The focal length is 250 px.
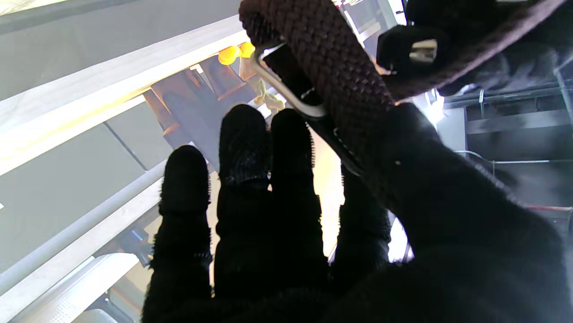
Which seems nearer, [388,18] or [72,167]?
[72,167]

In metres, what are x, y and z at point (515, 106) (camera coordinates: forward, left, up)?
(2.984, -2.838, 0.680)

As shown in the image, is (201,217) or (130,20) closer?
(201,217)

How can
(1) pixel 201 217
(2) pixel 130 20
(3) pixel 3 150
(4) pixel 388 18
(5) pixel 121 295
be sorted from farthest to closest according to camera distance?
(4) pixel 388 18 > (2) pixel 130 20 > (5) pixel 121 295 > (3) pixel 3 150 > (1) pixel 201 217

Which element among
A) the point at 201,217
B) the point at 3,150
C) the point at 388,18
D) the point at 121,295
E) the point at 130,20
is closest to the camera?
the point at 201,217

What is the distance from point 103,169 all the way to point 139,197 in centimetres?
5.9

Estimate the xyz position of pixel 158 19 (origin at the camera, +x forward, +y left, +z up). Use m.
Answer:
(0.396, 0.209, 0.231)

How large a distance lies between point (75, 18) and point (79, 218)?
0.27 meters

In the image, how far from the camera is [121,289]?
324 mm

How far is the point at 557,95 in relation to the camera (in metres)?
2.68

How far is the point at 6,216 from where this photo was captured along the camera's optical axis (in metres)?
0.26

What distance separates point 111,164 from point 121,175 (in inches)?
0.74

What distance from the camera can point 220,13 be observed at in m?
0.47

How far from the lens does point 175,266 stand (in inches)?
3.67

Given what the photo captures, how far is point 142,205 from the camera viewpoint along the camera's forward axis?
0.35m

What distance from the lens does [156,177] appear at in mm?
366

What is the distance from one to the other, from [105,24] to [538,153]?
3.79 metres

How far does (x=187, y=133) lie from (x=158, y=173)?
0.08m

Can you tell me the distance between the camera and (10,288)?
0.26 meters

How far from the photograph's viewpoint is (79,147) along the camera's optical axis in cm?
31.3

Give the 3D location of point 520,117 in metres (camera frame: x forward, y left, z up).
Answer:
(2.902, -2.822, 0.532)

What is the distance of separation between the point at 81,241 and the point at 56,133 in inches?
5.45
